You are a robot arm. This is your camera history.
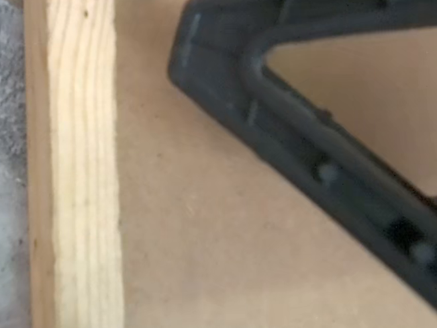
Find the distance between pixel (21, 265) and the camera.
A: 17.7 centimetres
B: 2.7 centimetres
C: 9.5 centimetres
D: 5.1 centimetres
C
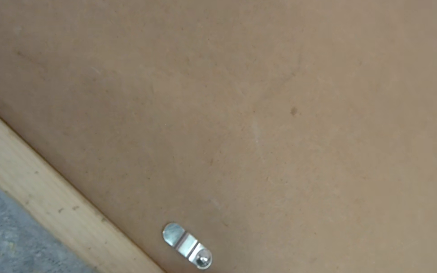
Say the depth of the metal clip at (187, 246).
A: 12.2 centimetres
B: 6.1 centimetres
A
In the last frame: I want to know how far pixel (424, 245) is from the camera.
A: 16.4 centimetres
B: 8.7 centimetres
A
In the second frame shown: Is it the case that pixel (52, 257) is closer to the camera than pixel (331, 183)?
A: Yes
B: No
A
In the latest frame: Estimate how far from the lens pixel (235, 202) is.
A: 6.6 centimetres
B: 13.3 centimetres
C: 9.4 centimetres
B
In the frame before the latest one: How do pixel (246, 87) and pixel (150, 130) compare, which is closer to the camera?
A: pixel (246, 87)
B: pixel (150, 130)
A
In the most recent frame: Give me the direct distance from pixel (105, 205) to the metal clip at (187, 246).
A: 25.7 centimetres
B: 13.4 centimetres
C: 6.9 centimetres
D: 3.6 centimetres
D
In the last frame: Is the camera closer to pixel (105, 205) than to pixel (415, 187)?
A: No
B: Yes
B
